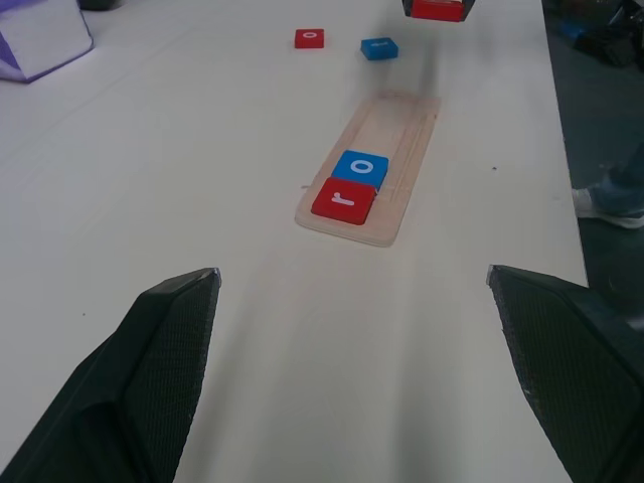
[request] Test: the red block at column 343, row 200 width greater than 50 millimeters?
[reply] no
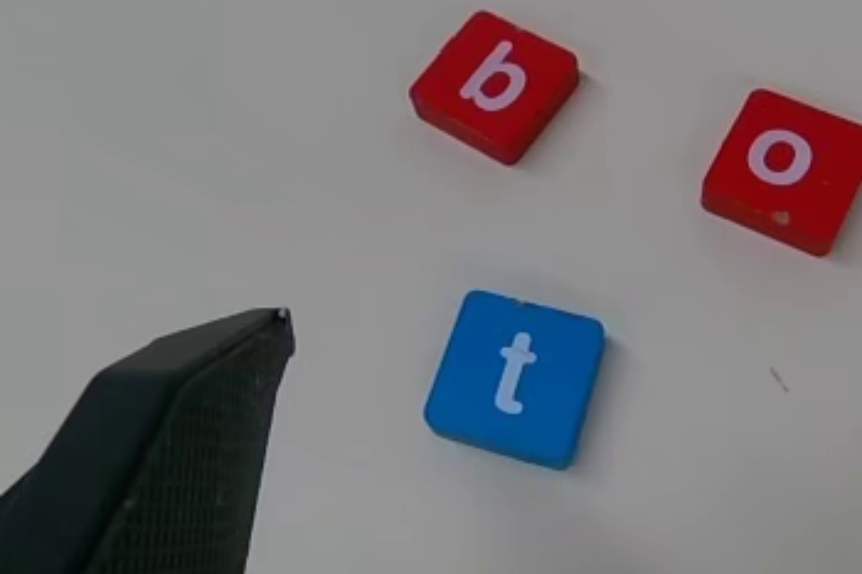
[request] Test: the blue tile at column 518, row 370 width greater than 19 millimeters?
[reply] yes
